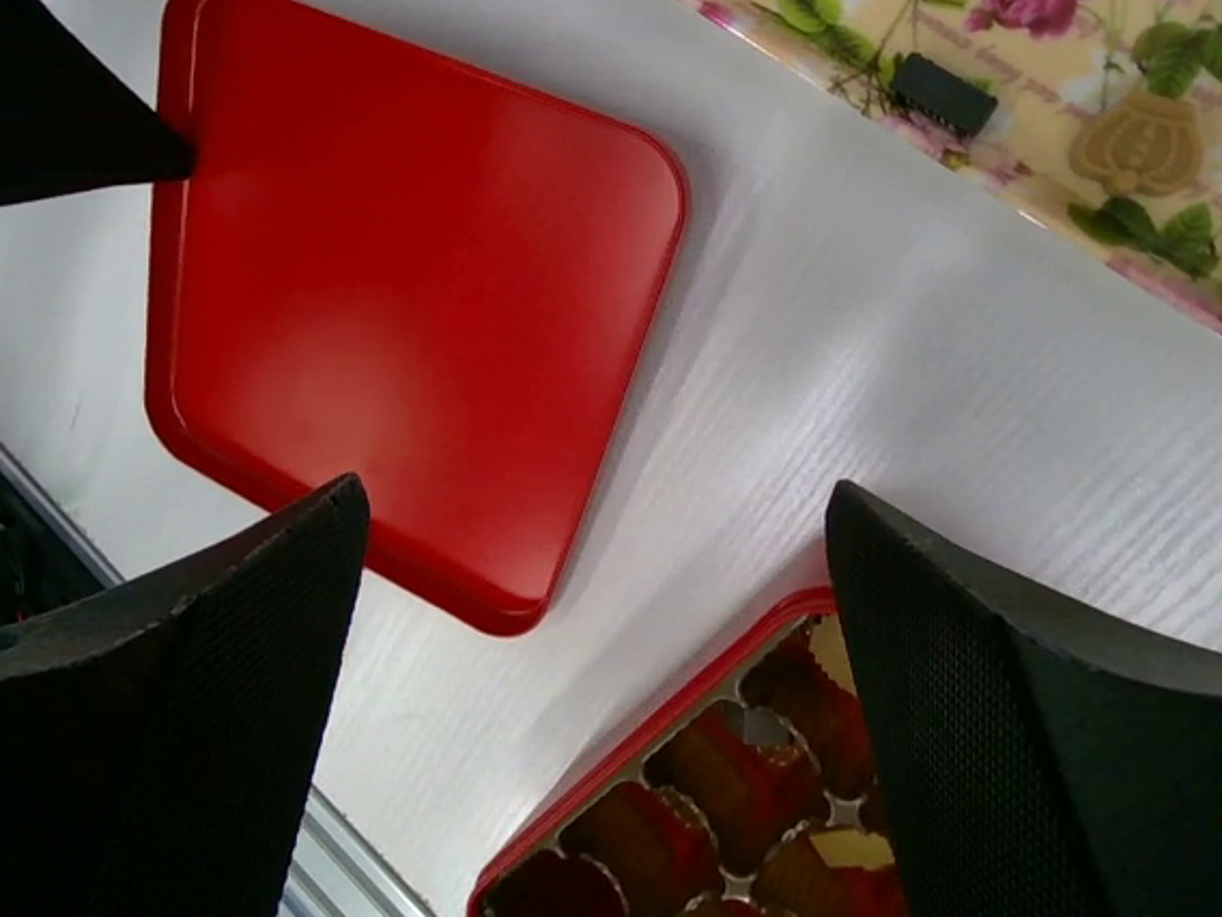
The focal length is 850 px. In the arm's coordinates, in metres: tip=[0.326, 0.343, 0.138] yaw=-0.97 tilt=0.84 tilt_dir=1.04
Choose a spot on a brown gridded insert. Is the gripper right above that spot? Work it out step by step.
Brown gridded insert: pixel (732, 819)
Where the gripper would land: (768, 412)
Gap right in the picture ≈ 0.003 m
Gap up in the picture ≈ -0.112 m
Picture right, in the arm's axes = (cos(yaw), sin(yaw)) = (cos(-0.97), sin(-0.97)) = (0.565, -0.825)
Picture up, in the arm's axes = (-sin(yaw), cos(yaw)) = (0.825, 0.565)
Move = gap right × picture right + gap up × picture up = 0.003 × (0.565, -0.825) + (-0.112) × (0.825, 0.565) = (-0.091, -0.066) m
New position = tip + move = (0.326, 0.343) + (-0.091, -0.066) = (0.235, 0.277) m
Distance to move = √((-0.091)² + (-0.066)²) = 0.112 m
Lined up (within 0.02 m)? 0.112 ≥ 0.02, so no
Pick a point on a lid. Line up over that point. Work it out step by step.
Lid: pixel (414, 250)
Where the gripper would land: (768, 412)
Gap right in the picture ≈ -0.119 m
Gap up in the picture ≈ 0.049 m
Picture right, in the arm's axes = (cos(yaw), sin(yaw)) = (cos(-0.97), sin(-0.97)) = (0.565, -0.825)
Picture up, in the arm's axes = (-sin(yaw), cos(yaw)) = (0.825, 0.565)
Move = gap right × picture right + gap up × picture up = -0.119 × (0.565, -0.825) + 0.049 × (0.825, 0.565) = (-0.027, 0.126) m
New position = tip + move = (0.326, 0.343) + (-0.027, 0.126) = (0.299, 0.469) m
Distance to move = √((-0.027)² + 0.126²) = 0.129 m
Lined up already (within 0.02 m)? 0.129 ≥ 0.02, so no
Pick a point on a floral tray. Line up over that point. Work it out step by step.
Floral tray: pixel (1119, 13)
Where the gripper would land: (768, 412)
Gap right in the picture ≈ 0.085 m
Gap up in the picture ≈ 0.105 m
Picture right, in the arm's axes = (cos(yaw), sin(yaw)) = (cos(-0.97), sin(-0.97)) = (0.565, -0.825)
Picture up, in the arm's axes = (-sin(yaw), cos(yaw)) = (0.825, 0.565)
Move = gap right × picture right + gap up × picture up = 0.085 × (0.565, -0.825) + 0.105 × (0.825, 0.565) = (0.135, -0.011) m
New position = tip + move = (0.326, 0.343) + (0.135, -0.011) = (0.461, 0.332) m
Distance to move = √(0.135² + (-0.011)²) = 0.135 m
Lined up already (within 0.02 m)? 0.135 ≥ 0.02, so no
